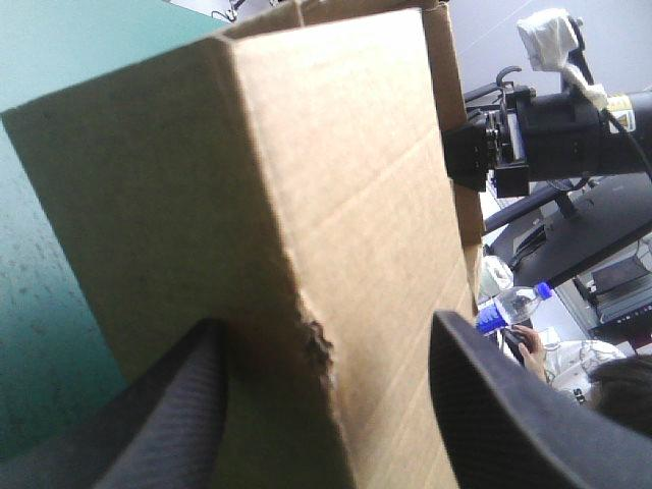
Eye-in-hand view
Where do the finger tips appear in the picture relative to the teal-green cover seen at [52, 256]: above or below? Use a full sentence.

The finger tips appear below the teal-green cover seen at [52, 256] in the picture.

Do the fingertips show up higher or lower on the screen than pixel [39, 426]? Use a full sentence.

In the picture, the fingertips appear higher than pixel [39, 426].

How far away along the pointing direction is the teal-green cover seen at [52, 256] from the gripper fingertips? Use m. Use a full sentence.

Projected onto the approach axis, the distance from the fingertips to the teal-green cover seen at [52, 256] comes to 0.217 m.

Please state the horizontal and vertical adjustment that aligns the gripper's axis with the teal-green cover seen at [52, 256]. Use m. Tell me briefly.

The gripper should go 0.184 m left and 0.075 m down.

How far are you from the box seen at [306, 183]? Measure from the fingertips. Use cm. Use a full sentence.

Measured at the fingertips, my distance to the box seen at [306, 183] is 4.1 cm.

